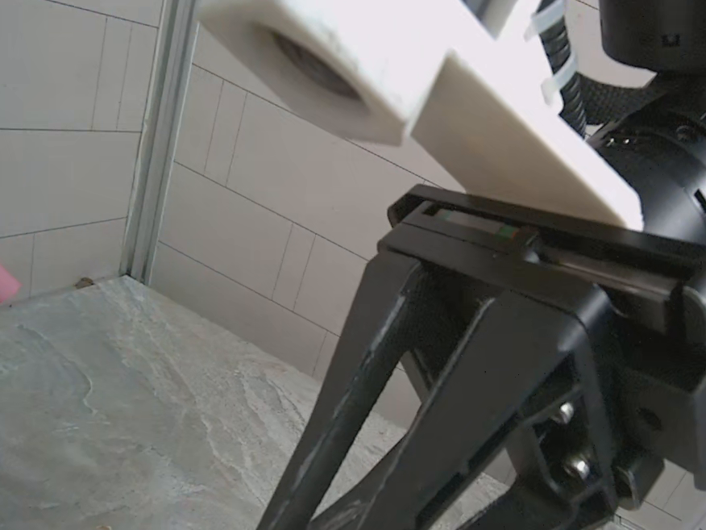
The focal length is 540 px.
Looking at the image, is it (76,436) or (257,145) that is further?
(257,145)

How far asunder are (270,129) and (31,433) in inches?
16.63

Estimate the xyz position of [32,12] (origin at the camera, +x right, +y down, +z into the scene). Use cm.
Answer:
(-30.7, -23.3, 63.9)

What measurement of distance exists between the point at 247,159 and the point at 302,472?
70.0 cm

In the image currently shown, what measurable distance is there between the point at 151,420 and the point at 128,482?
8.2 centimetres

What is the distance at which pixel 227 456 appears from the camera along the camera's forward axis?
1.974 feet

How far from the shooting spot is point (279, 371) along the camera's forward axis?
76.1 cm

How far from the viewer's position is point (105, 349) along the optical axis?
0.70 metres

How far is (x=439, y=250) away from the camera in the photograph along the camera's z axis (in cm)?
14.5

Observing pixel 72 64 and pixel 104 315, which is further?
pixel 104 315

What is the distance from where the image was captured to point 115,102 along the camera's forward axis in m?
0.77

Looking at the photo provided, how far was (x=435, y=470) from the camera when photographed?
0.12 m

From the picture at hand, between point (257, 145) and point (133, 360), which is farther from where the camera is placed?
point (257, 145)

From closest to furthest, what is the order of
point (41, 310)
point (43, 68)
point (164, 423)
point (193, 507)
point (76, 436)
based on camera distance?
point (193, 507), point (76, 436), point (164, 423), point (43, 68), point (41, 310)

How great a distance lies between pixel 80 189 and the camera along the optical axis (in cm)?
78.1

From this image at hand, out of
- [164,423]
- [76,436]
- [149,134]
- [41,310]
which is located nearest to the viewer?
[76,436]

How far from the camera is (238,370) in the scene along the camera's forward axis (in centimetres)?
73.9

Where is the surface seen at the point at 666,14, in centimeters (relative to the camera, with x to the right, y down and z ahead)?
(8.8, -6.6, 14.2)

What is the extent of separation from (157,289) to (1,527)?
0.47 m

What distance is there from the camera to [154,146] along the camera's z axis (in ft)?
2.71

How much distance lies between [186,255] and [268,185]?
0.580 ft

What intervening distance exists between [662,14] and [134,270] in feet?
2.80

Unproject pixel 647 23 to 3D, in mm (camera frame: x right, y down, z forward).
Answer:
(86, -66, 148)
